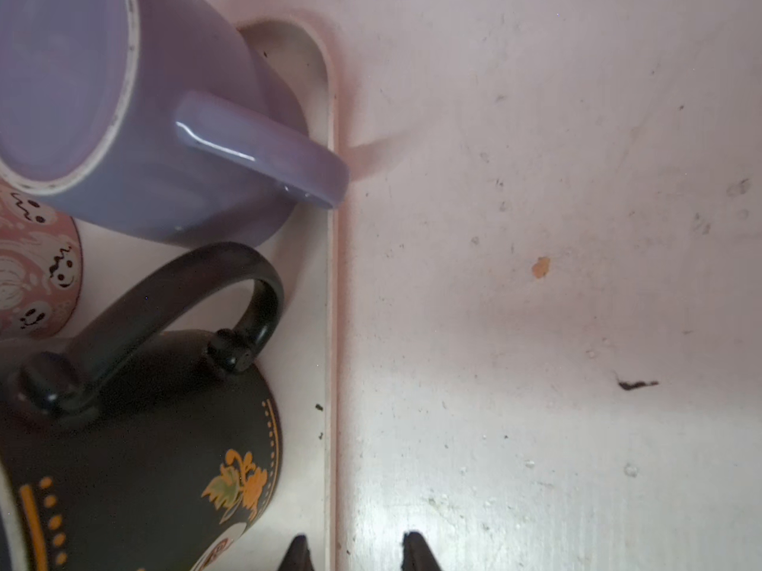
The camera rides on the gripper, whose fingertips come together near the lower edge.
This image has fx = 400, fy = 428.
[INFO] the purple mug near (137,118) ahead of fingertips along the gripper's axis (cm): 6.0
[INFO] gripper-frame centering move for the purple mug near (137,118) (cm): left by 5.6 / up by 8.7
